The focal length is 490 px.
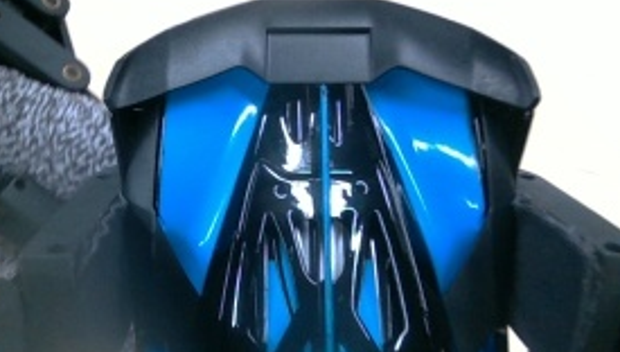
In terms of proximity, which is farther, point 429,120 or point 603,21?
point 603,21

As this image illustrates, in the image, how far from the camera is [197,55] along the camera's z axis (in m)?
0.076

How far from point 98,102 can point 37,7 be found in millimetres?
32

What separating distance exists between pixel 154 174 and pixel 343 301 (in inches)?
1.40

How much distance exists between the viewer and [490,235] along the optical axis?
7.9 centimetres

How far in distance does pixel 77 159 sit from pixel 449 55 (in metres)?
0.088

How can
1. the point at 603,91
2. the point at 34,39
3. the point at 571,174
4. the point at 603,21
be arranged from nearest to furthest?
1. the point at 34,39
2. the point at 571,174
3. the point at 603,91
4. the point at 603,21

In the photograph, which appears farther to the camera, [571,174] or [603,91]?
[603,91]

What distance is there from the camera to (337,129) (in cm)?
8.0

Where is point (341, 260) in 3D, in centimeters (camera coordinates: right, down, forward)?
(0.5, 1.3, 7.8)

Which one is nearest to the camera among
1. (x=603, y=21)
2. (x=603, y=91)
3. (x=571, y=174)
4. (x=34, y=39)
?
(x=34, y=39)

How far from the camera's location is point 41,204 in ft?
0.358

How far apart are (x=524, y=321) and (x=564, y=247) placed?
17 millimetres

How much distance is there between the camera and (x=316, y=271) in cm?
7.7

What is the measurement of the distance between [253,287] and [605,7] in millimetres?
288

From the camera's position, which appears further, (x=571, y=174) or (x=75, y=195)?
(x=571, y=174)

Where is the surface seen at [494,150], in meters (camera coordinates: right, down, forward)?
(0.029, -0.004, 0.081)

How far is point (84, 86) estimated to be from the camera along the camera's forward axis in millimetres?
126

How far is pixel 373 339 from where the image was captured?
3.04 inches

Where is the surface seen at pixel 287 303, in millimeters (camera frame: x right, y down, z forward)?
(-4, 20, 77)

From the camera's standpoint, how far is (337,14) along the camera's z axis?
7.7 centimetres

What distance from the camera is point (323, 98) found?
7.9 centimetres

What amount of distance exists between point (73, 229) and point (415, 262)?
51 mm
